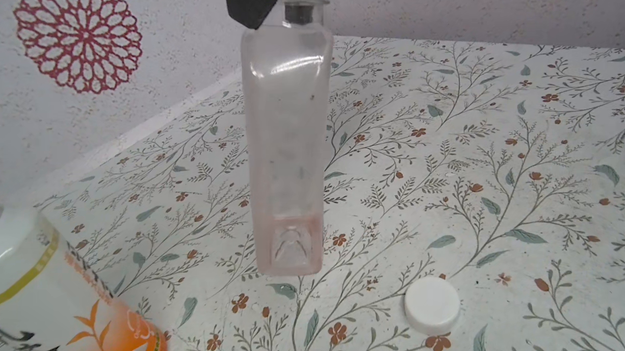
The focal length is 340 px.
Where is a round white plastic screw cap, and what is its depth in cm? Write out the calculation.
Position in the image: (430, 296)
Endpoints: (404, 305), (460, 305)
Size in pixels = 460 - 404 = 56 px
Real size ~ 4.0 cm
Distance = focal length * real size / size in pixels = 340 * 4.0 / 56 = 24.3 cm
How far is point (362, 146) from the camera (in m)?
0.437
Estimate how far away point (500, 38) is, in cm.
59.8
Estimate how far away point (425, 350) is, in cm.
24.2
